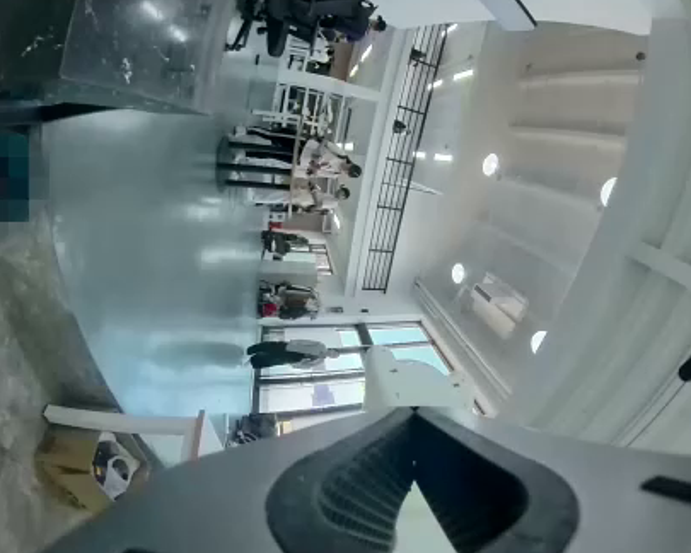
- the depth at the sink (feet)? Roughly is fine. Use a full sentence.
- I don't see any sink in this image.
- Which has the larger distance to the camera, pixel [497, 152] or pixel [601, 390]? Use a full sentence.
- Comparing how far pixel [497, 152] and pixel [601, 390] are from the camera, the farther is pixel [497, 152].
- Camera distance of pixel [522, 299] (feet)? Roughly is fine. Use a full sentence.
- The depth at pixel [522, 299] is 16 feet.
- Locate the glazed frontage and estimate the distance from the camera (feet).
- [357, 345], 21 feet
